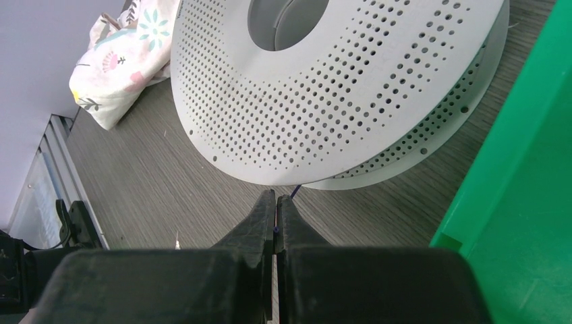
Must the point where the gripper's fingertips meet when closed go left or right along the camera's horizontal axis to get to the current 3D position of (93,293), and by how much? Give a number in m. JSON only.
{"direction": "left", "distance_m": 0.018}

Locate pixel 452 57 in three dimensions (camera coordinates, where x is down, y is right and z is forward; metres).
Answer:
(-0.039, 0.062, 0.105)

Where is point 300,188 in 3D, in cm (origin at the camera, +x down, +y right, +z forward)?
(1.7, 1.3, 21.4)

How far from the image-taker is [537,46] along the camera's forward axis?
8.3cm

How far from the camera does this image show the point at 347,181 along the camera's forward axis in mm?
194

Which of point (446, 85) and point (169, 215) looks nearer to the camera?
point (446, 85)

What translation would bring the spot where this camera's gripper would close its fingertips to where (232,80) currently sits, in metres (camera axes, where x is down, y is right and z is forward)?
(-0.067, -0.026, 0.020)

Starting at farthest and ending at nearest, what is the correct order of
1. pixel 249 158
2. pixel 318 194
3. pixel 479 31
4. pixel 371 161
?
pixel 318 194 → pixel 371 161 → pixel 249 158 → pixel 479 31

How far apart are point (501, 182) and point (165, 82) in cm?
32.7

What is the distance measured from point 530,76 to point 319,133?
7.6 centimetres

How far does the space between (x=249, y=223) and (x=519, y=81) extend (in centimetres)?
9.5

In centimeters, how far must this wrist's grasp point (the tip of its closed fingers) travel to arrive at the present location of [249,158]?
2.7

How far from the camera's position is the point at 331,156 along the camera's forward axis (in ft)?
0.42

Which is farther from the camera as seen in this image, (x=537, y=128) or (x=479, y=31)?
(x=479, y=31)

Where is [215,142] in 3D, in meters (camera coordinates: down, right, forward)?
(-0.014, -0.039, 0.171)

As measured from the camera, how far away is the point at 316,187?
0.21 m

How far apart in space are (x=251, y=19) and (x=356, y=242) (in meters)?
0.15

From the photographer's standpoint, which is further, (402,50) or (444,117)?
(444,117)

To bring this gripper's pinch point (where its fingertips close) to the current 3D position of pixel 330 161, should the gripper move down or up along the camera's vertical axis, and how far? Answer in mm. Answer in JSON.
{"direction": "up", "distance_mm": 20}

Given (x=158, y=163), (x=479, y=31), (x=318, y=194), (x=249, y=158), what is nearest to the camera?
(x=479, y=31)

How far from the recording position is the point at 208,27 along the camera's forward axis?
18.7cm

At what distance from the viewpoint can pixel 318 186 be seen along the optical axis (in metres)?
0.21

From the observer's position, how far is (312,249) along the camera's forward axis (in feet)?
0.12

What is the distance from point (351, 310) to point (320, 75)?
12.1cm

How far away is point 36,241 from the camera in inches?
19.25

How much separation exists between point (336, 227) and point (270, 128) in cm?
8.6

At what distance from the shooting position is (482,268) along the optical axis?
0.14m
